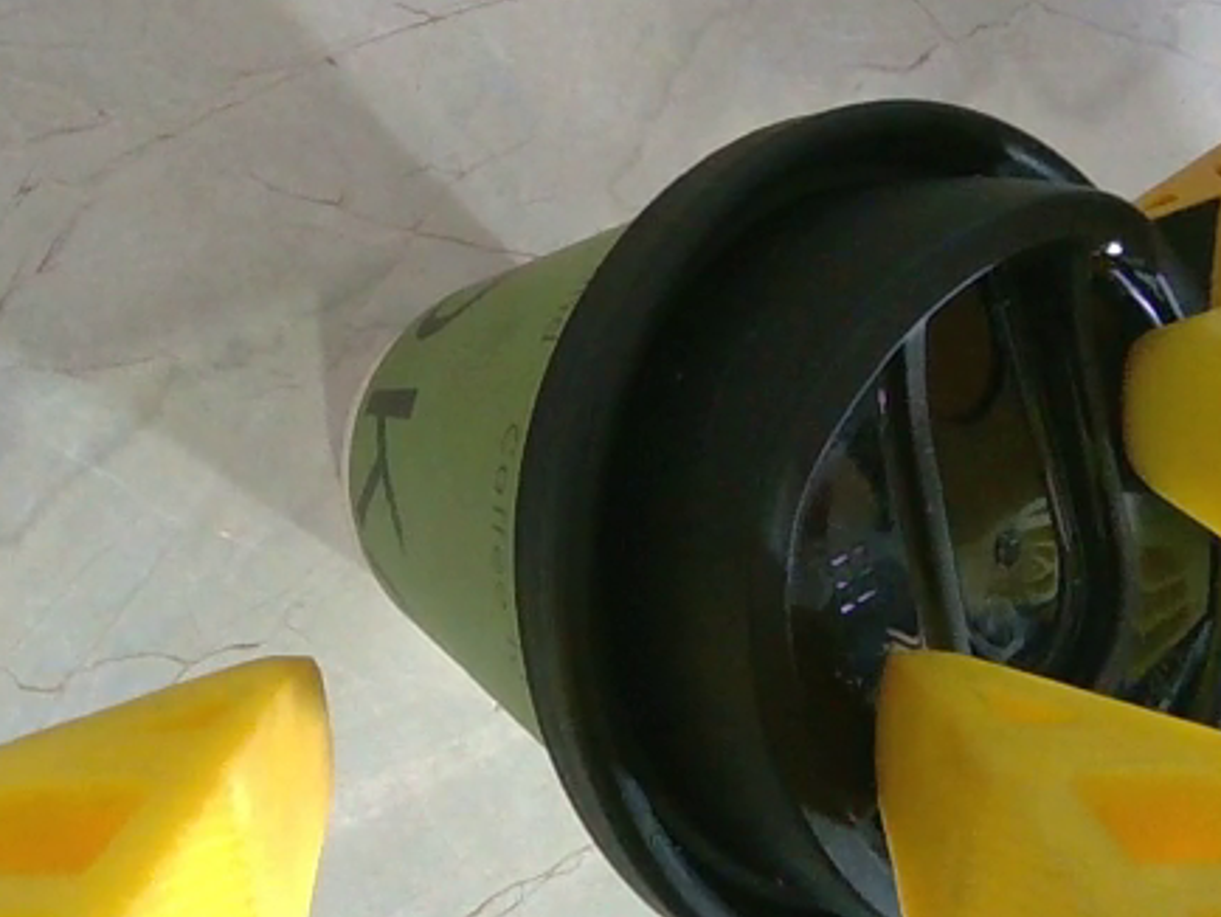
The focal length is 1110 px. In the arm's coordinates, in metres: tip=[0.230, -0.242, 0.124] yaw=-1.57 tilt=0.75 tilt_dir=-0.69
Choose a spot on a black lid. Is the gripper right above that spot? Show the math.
Black lid: pixel (831, 521)
Going straight down, the gripper lands at: (589, 713)
Error right in the picture ~ 0.019 m
Error up in the picture ~ 0.016 m
Picture right, in the arm's axes = (cos(yaw), sin(yaw)) = (cos(-1.57), sin(-1.57)) = (0.001, -1.000)
Picture up, in the arm's axes = (-sin(yaw), cos(yaw)) = (1.000, 0.001)
Move = error right * picture right + error up * picture up = 0.019 * (0.001, -1.000) + 0.016 * (1.000, 0.001) = (0.016, -0.019) m
New position = tip + move = (0.230, -0.242) + (0.016, -0.019) = (0.246, -0.261) m
Distance to move = sqrt(0.016**2 + (-0.019)**2) = 0.025 m
Lined up (within 0.02 m)? 0.025 >= 0.02, so no
